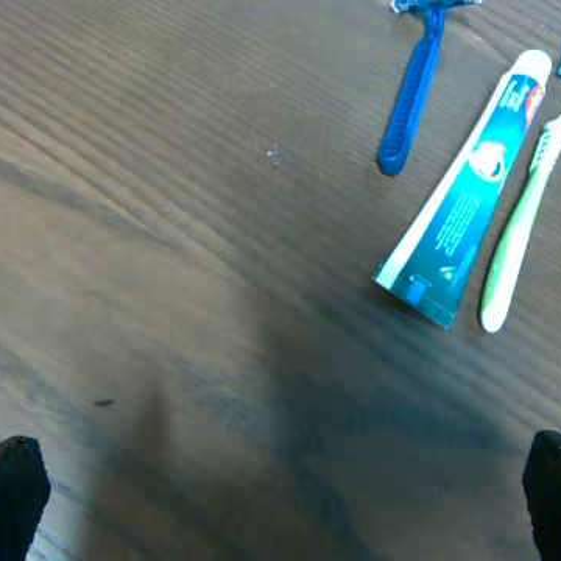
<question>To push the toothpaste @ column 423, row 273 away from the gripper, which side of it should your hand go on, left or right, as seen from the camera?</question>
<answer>left</answer>
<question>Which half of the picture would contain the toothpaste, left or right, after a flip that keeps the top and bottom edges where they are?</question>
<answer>left</answer>
